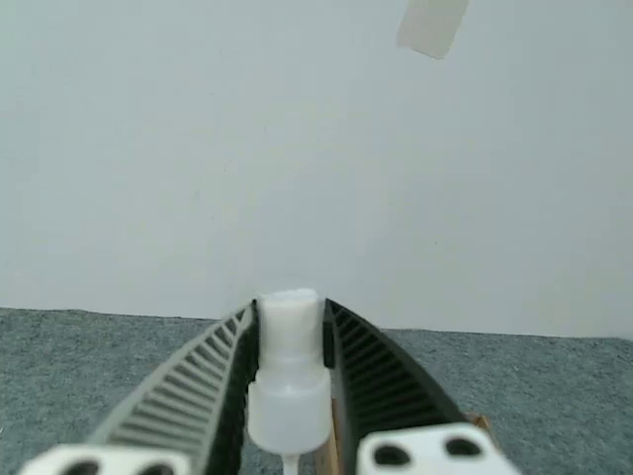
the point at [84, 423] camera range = 33.9 centimetres.
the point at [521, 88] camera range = 44.2 centimetres.
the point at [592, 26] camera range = 42.1 centimetres.
